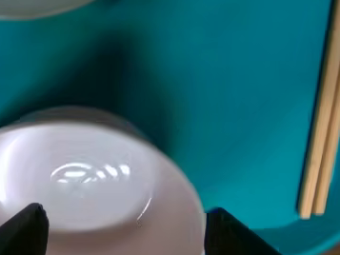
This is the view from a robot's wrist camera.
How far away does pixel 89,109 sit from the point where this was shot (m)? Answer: Estimated at 0.153 m.
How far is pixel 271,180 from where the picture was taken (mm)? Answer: Roughly 190 mm.
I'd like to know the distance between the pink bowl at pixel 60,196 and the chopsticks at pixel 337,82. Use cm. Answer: Around 15.5 cm, point to point.
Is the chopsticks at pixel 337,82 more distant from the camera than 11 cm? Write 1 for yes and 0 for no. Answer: 1
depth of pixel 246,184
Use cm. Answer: Estimated at 18.9 cm.
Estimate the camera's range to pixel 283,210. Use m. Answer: Approximately 0.200 m.
